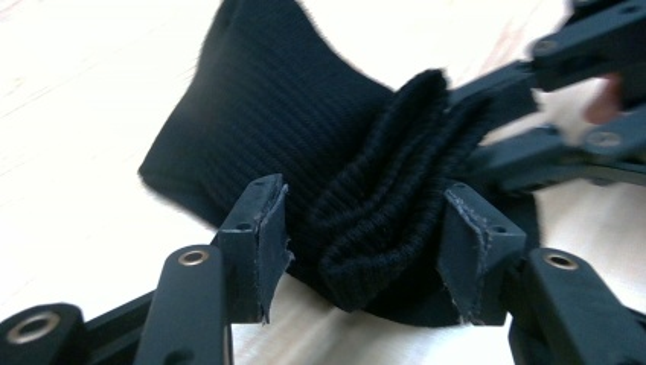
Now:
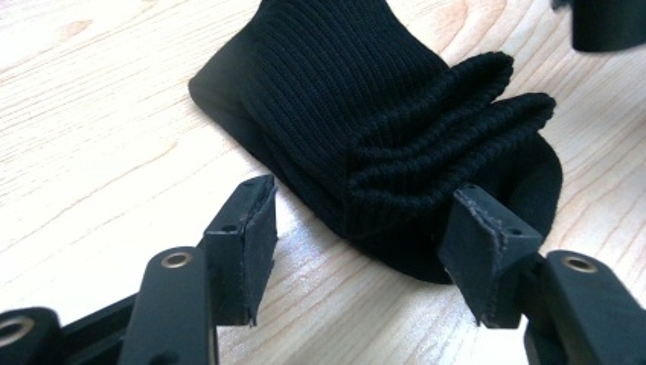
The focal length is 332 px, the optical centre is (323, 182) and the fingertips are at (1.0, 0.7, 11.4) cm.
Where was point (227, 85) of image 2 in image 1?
[181, 166]
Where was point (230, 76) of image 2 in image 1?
[183, 156]
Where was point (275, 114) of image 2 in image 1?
[240, 183]
